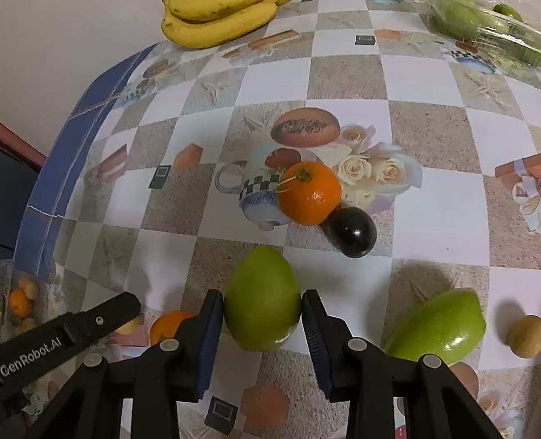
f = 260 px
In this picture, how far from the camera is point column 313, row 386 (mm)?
122 millimetres
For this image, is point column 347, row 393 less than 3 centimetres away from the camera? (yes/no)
no
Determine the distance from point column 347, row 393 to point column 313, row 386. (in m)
0.076 metres
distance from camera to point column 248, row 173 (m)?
0.188 metres
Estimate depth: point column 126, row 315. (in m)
0.138 metres
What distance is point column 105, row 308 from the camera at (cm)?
12.5 centimetres
